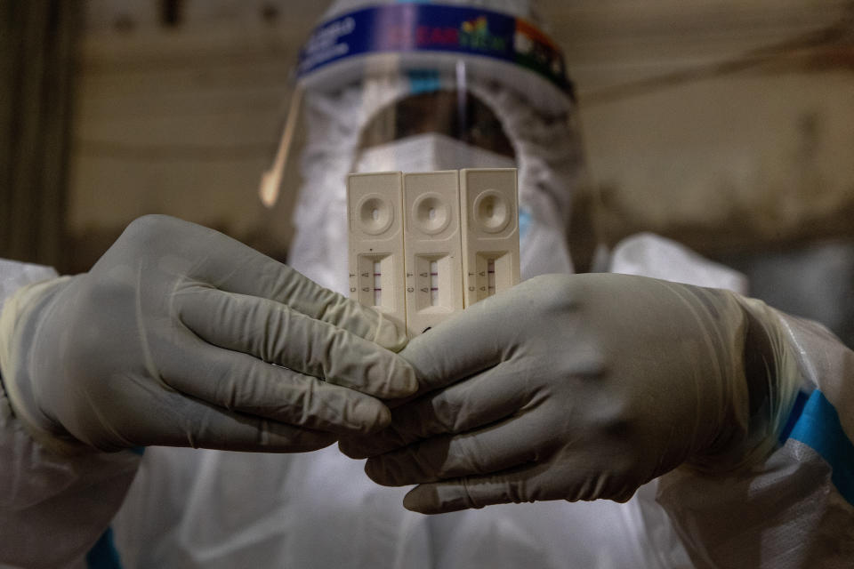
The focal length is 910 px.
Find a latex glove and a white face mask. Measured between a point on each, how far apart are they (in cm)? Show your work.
Latex glove: pixel (582, 395), depth ≈ 37.1 cm
White face mask: pixel (429, 156), depth ≈ 56.2 cm
Offset across the image ≈ 13.9 cm
Depth offset = 56.2 - 37.1 = 19.1 cm
Distance = √(offset across the image² + depth offset²) = √(13.9² + 19.1²) = 23.6 cm
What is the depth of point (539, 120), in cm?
63.6
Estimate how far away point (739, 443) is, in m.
0.413
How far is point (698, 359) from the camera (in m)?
0.389
